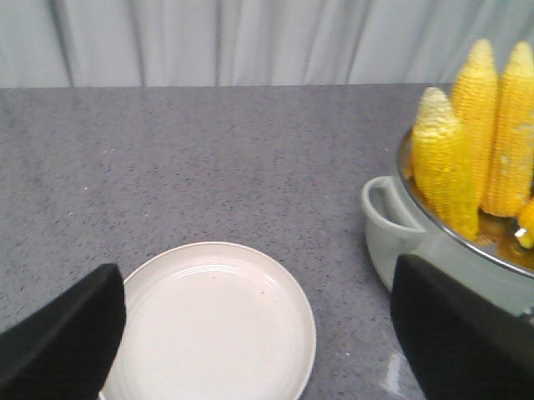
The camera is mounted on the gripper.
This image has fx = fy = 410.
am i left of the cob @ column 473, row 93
Yep.

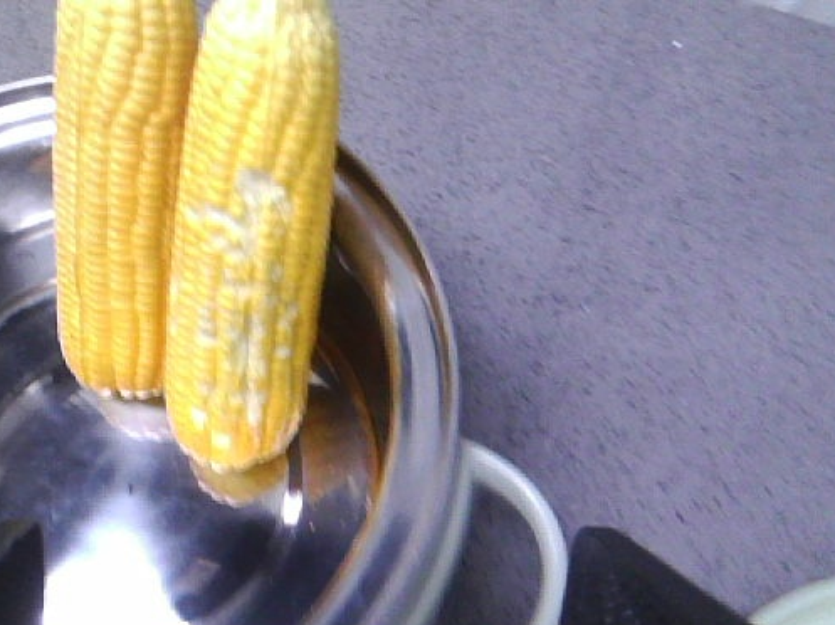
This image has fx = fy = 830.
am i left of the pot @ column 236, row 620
Nope.

